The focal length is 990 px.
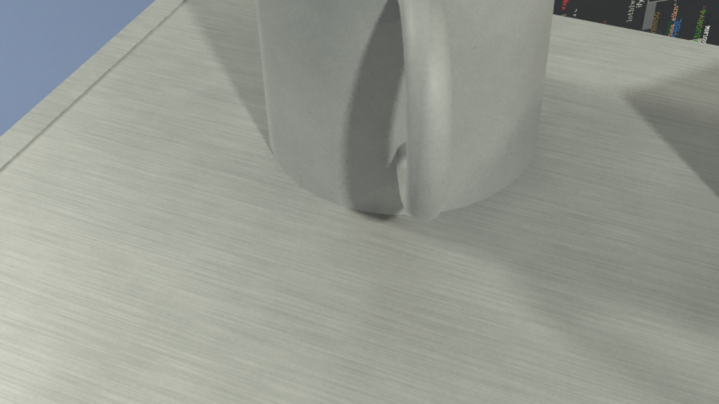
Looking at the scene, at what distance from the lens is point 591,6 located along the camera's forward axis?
21.45 inches

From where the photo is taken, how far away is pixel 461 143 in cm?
25.4

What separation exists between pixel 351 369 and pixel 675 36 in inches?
16.28

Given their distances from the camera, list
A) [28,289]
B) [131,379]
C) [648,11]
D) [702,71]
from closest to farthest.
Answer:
[131,379] → [28,289] → [702,71] → [648,11]

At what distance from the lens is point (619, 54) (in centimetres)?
32.3

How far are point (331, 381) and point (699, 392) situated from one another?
0.08 metres

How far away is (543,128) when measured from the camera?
294 mm

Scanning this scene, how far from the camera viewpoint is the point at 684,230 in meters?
0.26

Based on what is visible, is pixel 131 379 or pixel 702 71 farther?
pixel 702 71

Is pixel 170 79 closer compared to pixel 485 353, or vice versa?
pixel 485 353

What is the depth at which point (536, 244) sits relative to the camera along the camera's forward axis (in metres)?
0.26

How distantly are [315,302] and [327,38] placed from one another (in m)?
0.06

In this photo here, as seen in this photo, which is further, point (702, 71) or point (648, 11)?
point (648, 11)

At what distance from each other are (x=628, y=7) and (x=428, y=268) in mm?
351

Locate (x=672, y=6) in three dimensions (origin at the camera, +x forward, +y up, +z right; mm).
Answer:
(558, 110, 177)

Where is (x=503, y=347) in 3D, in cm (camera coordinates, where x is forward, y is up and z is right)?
(23.2, -3.4, 3.4)

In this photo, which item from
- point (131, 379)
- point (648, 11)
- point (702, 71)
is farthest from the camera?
point (648, 11)

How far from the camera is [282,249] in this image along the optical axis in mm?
258

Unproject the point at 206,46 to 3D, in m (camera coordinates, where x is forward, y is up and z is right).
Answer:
(0.332, 0.052, -0.051)

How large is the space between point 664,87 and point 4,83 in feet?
1.39

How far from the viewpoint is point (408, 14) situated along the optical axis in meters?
0.21

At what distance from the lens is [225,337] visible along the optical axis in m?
0.24

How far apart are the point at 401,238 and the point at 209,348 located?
0.194 feet
